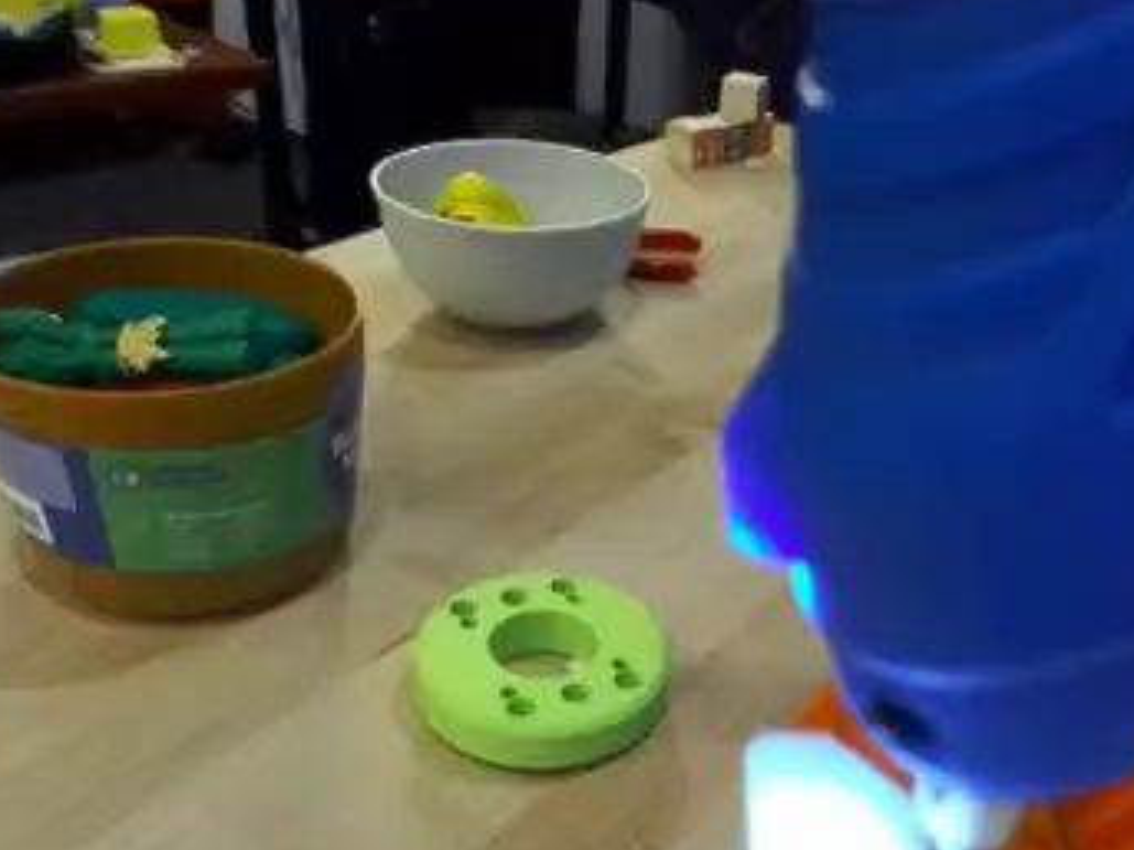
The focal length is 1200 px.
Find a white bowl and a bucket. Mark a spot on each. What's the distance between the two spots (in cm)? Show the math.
White bowl: at (533, 276), depth: about 62.0 cm
Bucket: at (173, 484), depth: about 40.0 cm
Offset across the image: about 15.6 cm
Depth offset = 62.0 - 40.0 = 22.0 cm
Total distance = sqrt(offset across the image^2 + depth offset^2) = sqrt(15.6^2 + 22.0^2) = 27.0 cm
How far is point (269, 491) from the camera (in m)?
0.419
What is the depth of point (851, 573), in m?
0.122
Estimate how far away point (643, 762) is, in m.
0.404
